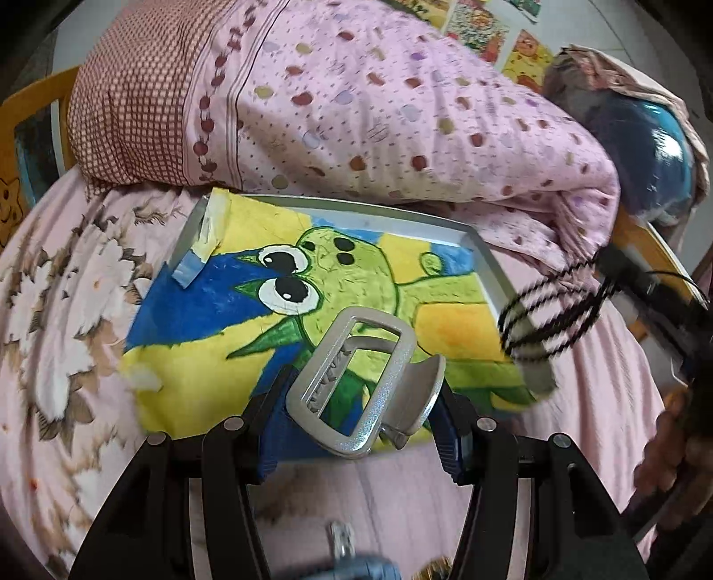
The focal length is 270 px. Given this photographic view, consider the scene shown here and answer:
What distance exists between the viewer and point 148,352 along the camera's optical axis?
0.132 metres

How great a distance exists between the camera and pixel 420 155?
252 millimetres

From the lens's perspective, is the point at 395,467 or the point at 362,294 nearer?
the point at 395,467

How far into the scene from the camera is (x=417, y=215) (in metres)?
0.325

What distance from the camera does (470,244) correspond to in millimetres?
348

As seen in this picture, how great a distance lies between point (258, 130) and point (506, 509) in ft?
0.992

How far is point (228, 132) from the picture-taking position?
0.207 meters

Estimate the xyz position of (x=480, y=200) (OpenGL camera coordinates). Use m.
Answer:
(0.158, 0.129, -0.310)

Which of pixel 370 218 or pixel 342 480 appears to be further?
pixel 370 218

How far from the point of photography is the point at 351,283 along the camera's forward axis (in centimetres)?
26.6

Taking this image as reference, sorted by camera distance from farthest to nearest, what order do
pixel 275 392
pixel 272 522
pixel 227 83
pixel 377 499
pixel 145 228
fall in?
pixel 145 228
pixel 227 83
pixel 377 499
pixel 272 522
pixel 275 392

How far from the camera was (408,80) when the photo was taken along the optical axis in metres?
0.218

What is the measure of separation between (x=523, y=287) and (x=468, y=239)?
0.388 feet

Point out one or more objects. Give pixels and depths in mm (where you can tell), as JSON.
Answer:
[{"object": "green cartoon painting", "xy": [311, 285], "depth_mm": 251}, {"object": "shallow white tray", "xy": [490, 267], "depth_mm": 320}, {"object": "dark bead string", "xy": [553, 321]}, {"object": "folded pink dotted quilt", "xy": [379, 111], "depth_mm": 221}, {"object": "pink floral bedsheet", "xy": [67, 285]}]

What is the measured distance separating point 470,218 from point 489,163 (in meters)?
0.150

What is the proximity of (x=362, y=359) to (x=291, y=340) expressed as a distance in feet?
0.192

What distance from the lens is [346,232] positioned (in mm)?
309

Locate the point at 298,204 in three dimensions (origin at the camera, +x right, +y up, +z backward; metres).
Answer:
(-0.065, 0.105, -0.281)
